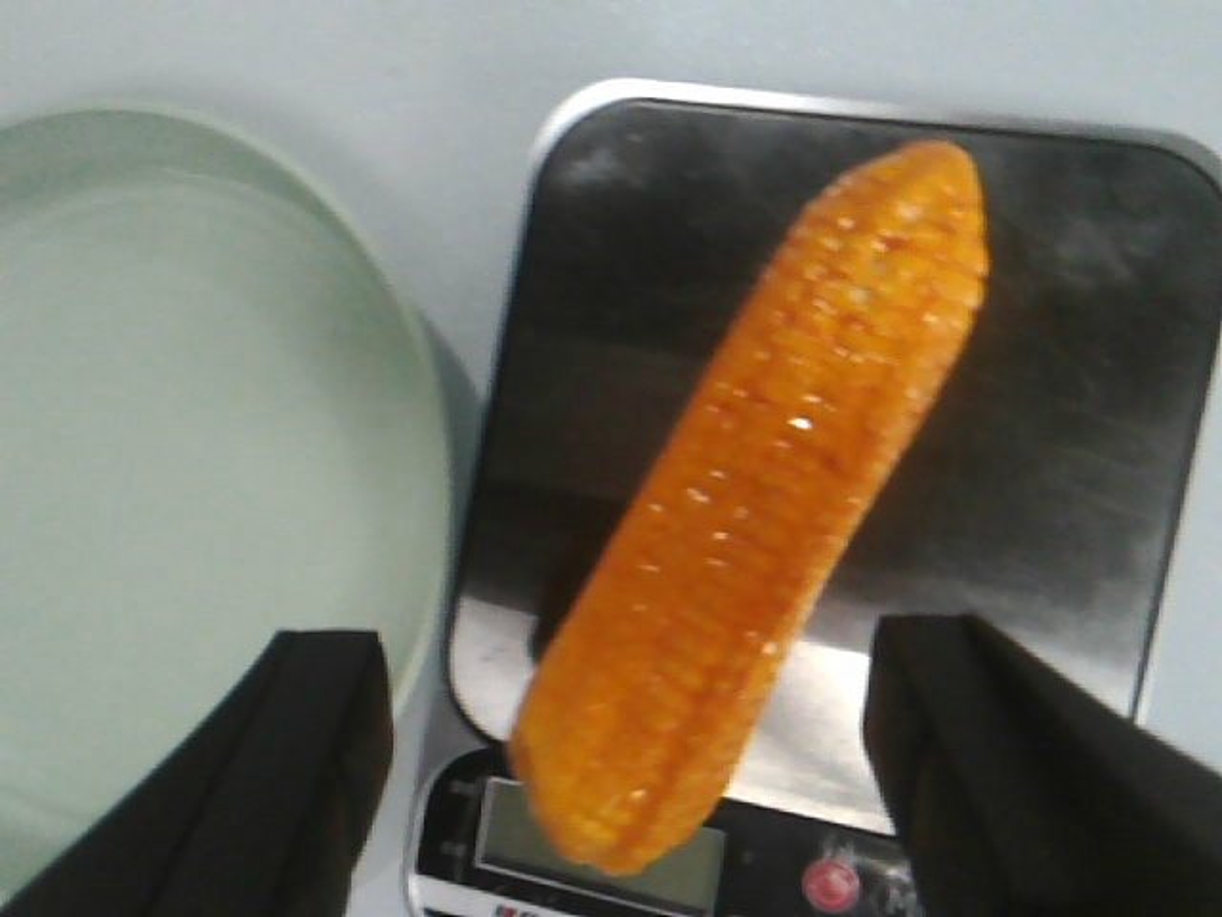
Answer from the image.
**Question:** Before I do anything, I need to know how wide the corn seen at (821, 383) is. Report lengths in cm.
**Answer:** 3.4 cm

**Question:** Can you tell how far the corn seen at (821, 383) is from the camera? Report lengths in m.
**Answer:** 0.150 m

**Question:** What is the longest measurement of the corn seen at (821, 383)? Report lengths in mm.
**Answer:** 134 mm

